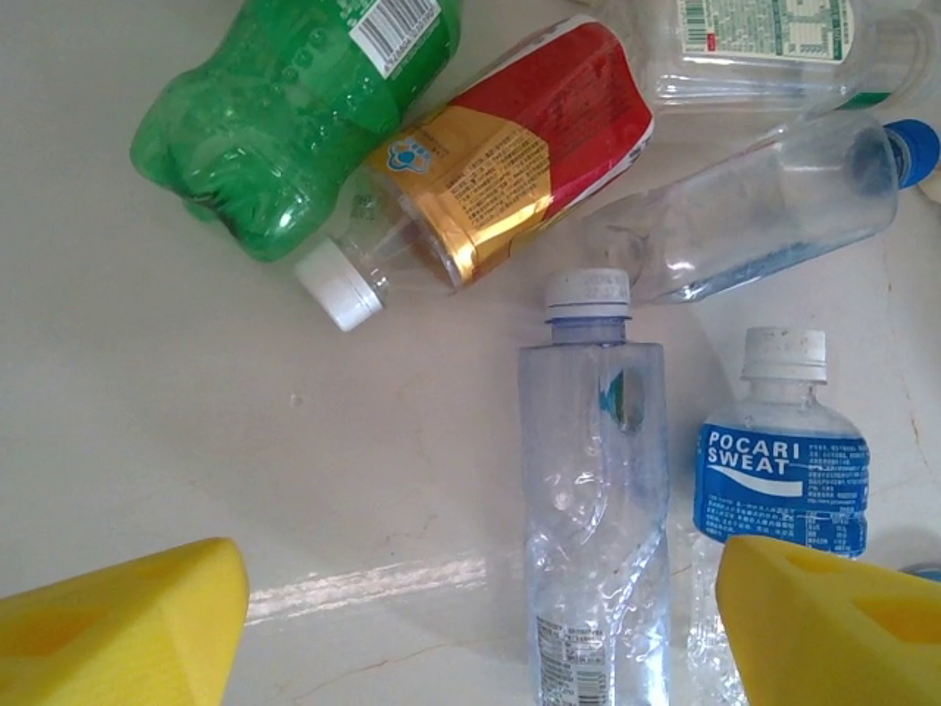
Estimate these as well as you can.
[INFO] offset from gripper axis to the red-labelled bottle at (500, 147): right 0.3in / up 2.0in
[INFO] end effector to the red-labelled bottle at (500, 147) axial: 4.9in
